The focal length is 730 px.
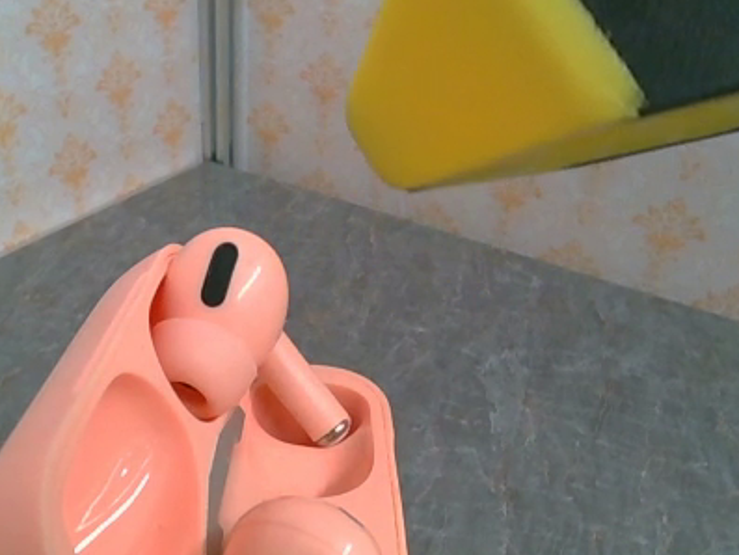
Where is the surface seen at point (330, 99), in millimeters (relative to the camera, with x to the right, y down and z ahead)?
(-42, -184, 781)

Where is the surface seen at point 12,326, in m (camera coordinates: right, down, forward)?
(-0.258, 0.035, 0.504)

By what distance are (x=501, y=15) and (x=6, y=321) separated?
0.51 metres

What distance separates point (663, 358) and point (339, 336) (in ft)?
0.78

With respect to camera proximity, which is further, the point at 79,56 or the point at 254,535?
the point at 79,56

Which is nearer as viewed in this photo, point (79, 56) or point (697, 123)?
point (697, 123)

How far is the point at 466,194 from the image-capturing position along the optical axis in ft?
2.46

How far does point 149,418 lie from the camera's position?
68 mm

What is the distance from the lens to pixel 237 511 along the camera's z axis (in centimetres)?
7.3

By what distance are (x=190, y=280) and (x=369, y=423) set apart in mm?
29

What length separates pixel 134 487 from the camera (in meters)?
0.06

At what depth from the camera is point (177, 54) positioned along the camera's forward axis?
0.77 metres

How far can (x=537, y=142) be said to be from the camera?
0.286 feet

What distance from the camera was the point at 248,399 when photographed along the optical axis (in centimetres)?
9.2

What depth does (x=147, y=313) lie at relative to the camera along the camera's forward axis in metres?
0.07

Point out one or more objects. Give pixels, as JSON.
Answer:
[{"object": "salmon-pink charging case", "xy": [75, 527]}]

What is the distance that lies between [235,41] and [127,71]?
0.13m

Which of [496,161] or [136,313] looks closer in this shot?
[136,313]
